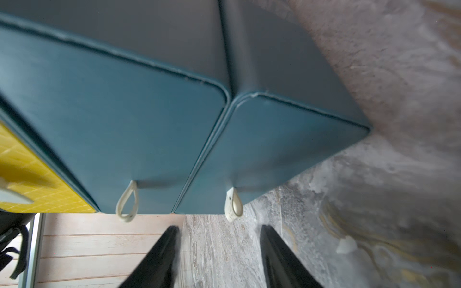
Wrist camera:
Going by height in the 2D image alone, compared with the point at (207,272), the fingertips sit higher.
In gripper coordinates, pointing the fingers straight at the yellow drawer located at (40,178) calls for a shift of 10.7 centimetres left and 2.7 centimetres up.
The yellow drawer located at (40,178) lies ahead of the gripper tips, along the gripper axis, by 1.3 centimetres.
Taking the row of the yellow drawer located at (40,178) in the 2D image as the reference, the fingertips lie below it.
